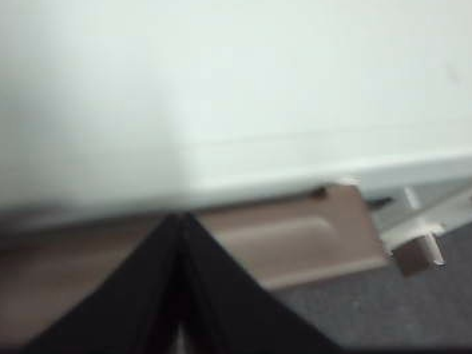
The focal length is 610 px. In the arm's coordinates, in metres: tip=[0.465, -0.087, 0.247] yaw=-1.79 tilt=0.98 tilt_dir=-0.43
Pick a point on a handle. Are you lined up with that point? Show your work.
Handle: pixel (79, 269)
Going straight down, the gripper lands at: (144, 277)
Offset right in the picture ≈ -0.016 m
Offset up in the picture ≈ 0.002 m
Picture right, in the arm's axes = (cos(yaw), sin(yaw)) = (cos(-1.79), sin(-1.79)) = (-0.217, -0.976)
Picture up, in the arm's axes = (-sin(yaw), cos(yaw)) = (0.976, -0.217)
Move = offset right × picture right + offset up × picture up = -0.016 × (-0.217, -0.976) + 0.002 × (0.976, -0.217) = (0.005, 0.015) m
Goal = tip + move = (0.465, -0.087) + (0.005, 0.015) = (0.470, -0.072) m
Length of the move = √(0.005² + 0.015²) = 0.016 m
Lined up (within 0.02 m)? 0.016 < 0.02, so yes
